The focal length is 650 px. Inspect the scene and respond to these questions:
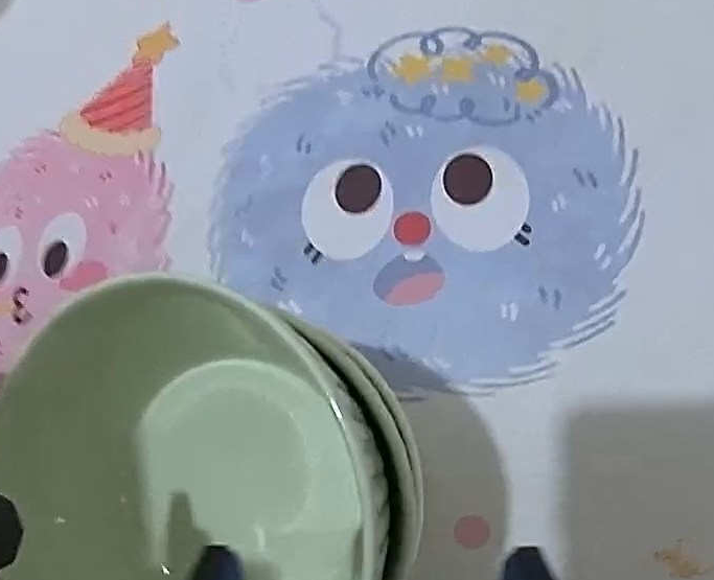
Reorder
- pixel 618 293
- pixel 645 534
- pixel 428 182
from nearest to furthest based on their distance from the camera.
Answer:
1. pixel 645 534
2. pixel 618 293
3. pixel 428 182

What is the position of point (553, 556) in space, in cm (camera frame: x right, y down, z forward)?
(7.2, 9.5, 21.2)

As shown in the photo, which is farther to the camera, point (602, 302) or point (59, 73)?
point (59, 73)

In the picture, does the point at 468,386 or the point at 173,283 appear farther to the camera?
the point at 468,386

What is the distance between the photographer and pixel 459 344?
24.1 cm

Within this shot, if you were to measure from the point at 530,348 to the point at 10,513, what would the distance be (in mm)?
183

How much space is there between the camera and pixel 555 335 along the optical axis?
232mm

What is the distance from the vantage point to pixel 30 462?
165 millimetres

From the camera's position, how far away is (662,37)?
0.821 ft

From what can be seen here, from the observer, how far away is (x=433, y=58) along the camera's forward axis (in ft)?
0.906

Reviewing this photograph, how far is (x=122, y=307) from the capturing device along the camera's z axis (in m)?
0.164

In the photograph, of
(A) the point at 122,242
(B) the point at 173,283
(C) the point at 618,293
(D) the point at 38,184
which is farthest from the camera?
(D) the point at 38,184

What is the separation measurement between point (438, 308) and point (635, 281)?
0.252 feet

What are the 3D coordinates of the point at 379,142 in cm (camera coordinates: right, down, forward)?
(1.0, -6.4, 27.2)

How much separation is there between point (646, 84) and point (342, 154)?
0.135 meters

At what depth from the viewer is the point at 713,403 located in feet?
0.687

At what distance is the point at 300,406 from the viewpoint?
180 mm

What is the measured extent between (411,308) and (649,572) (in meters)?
0.136

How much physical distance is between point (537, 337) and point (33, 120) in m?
0.306

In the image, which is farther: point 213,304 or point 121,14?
point 121,14

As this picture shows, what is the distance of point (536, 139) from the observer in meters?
0.253

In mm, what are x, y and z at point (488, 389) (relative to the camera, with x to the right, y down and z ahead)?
(49, 36, 234)

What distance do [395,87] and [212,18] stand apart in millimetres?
118
